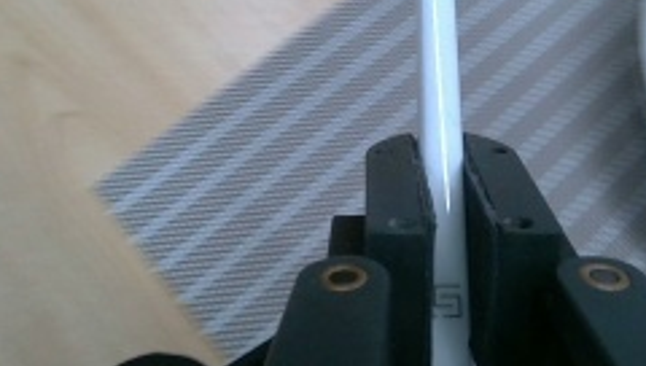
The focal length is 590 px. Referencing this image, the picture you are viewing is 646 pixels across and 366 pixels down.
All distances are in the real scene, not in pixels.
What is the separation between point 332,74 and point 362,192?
0.046 m

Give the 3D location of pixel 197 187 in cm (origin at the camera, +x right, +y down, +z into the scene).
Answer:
(-4.1, 0.1, 20.1)

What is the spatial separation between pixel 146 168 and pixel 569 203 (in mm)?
143

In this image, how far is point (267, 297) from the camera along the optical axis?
0.189 meters

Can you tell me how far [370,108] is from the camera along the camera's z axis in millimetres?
206

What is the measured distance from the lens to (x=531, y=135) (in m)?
0.199

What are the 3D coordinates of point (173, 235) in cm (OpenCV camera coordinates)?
(-4.8, 1.7, 19.7)

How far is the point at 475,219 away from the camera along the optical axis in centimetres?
8.6

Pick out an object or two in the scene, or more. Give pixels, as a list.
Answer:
- thin white chopstick [434,30]

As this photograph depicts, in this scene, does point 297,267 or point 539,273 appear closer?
point 539,273

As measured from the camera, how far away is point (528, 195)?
0.269ft

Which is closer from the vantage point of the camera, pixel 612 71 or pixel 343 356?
pixel 343 356

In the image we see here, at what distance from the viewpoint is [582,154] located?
195 mm

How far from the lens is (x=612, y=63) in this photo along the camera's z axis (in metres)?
0.205

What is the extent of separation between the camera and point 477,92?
8.07 inches

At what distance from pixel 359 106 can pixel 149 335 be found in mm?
100

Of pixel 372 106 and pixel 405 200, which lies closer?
pixel 405 200

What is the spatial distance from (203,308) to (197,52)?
3.61 inches
